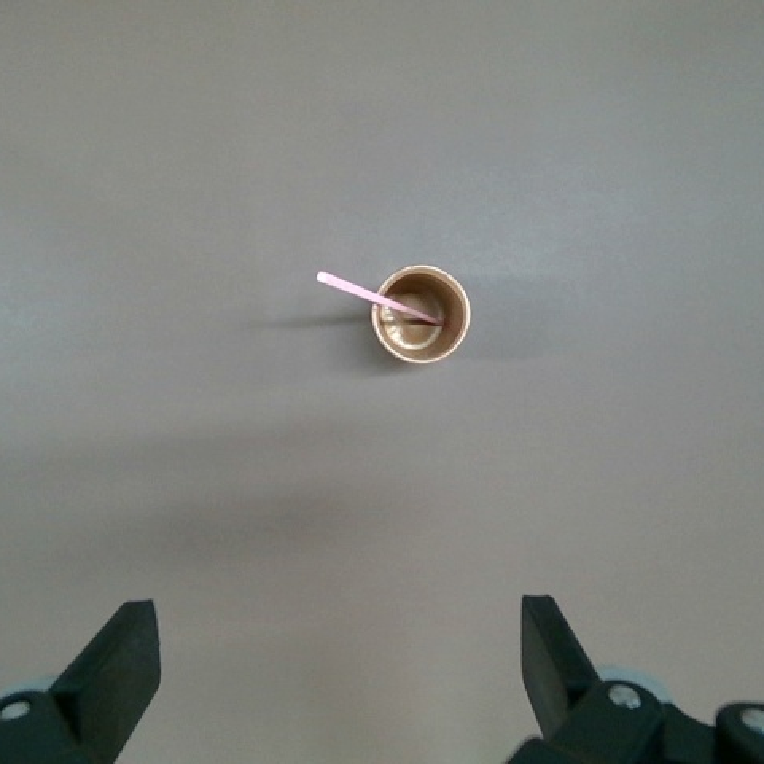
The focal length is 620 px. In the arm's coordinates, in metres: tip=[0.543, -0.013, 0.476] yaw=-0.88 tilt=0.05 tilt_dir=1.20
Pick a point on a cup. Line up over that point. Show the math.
Cup: at (420, 287)
Going straight down, the gripper lands at: (377, 406)
Gap right in the picture ~ 0.044 m
Gap up in the picture ~ 0.118 m
Picture right, in the arm's axes = (cos(yaw), sin(yaw)) = (cos(-0.88), sin(-0.88)) = (0.637, -0.771)
Picture up, in the arm's axes = (-sin(yaw), cos(yaw)) = (0.771, 0.637)
Move = gap right * picture right + gap up * picture up = 0.044 * (0.637, -0.771) + 0.118 * (0.771, 0.637) = (0.119, 0.041) m
Target = tip + move = (0.543, -0.013) + (0.119, 0.041) = (0.662, 0.028) m
Length of the move = sqrt(0.119**2 + 0.041**2) = 0.126 m
Lined up already (within 0.02 m)? 0.126 >= 0.02, so no
